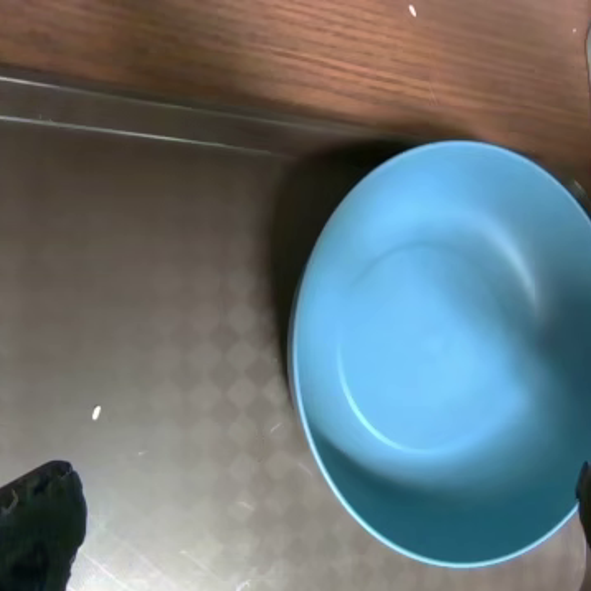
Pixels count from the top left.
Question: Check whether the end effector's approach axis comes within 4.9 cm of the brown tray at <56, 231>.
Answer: no

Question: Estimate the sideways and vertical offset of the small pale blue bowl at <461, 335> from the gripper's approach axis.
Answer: right: 7.7 cm and down: 8.4 cm

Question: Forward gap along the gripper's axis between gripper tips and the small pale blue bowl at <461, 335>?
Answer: approx. 19.9 cm

